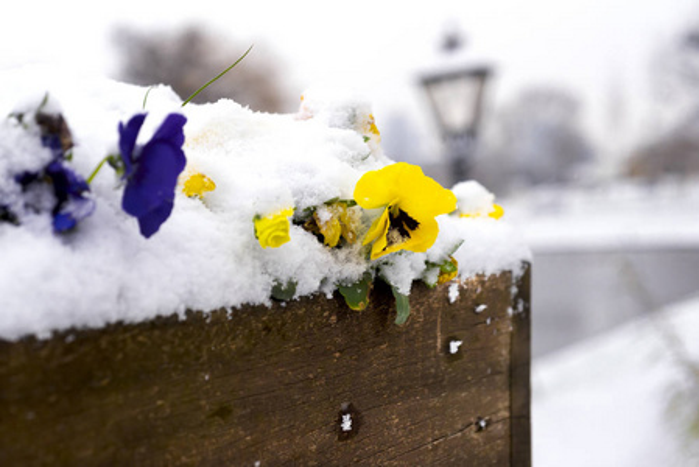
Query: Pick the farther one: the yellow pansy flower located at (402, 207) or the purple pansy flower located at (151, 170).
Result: The yellow pansy flower is the farther one.
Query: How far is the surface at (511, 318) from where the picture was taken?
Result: 57.0 cm, roughly.
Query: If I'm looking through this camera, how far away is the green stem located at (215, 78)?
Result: Its depth is about 41.7 cm.
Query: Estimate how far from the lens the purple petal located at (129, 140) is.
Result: Its depth is about 34.1 cm.
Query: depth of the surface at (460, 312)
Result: I'd say 51.8 cm.
